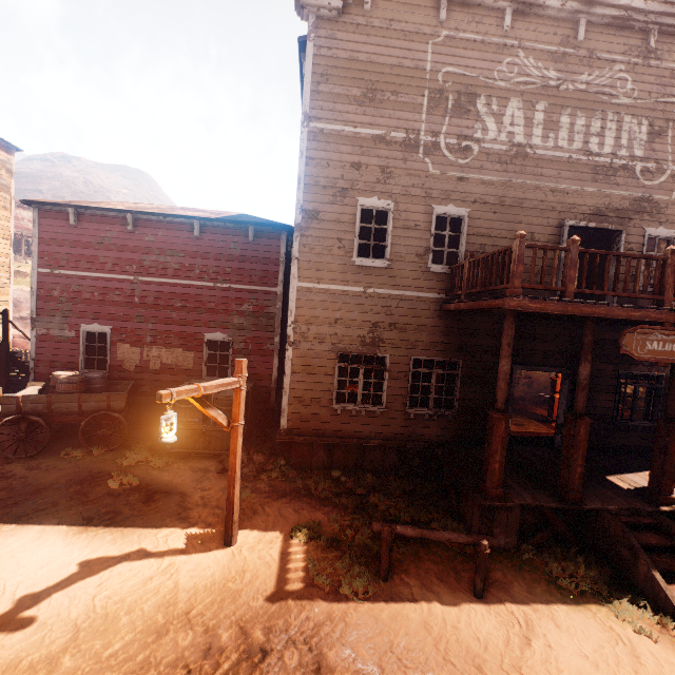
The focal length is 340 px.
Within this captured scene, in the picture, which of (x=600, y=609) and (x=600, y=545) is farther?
(x=600, y=545)

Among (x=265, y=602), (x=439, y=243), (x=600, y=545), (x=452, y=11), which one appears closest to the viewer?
(x=265, y=602)

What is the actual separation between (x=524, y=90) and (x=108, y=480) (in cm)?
1424

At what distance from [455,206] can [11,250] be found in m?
20.4

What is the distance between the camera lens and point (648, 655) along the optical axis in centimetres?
460

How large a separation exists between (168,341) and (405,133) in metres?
9.63

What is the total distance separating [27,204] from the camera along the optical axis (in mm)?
10781

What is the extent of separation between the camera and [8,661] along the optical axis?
3920 mm

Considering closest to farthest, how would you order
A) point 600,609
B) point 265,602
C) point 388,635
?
1. point 388,635
2. point 265,602
3. point 600,609

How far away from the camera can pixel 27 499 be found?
702cm

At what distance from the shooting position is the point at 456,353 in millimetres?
9188

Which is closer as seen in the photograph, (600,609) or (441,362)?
(600,609)

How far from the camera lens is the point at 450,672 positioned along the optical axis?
4.18m

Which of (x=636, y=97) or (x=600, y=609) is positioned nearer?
(x=600, y=609)

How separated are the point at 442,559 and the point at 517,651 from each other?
1.71 metres

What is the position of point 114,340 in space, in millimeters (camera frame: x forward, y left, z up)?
(11328, 7487, -89)

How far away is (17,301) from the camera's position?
27.4 meters

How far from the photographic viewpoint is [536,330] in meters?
9.30

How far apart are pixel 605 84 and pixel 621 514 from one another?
10562 millimetres

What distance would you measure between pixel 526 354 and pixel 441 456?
12.2ft

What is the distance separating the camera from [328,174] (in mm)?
8609

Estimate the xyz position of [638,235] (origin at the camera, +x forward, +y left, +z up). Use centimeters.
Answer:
(934, -833, 282)

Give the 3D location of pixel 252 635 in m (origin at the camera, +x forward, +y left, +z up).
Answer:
(4.45, 1.12, -3.93)
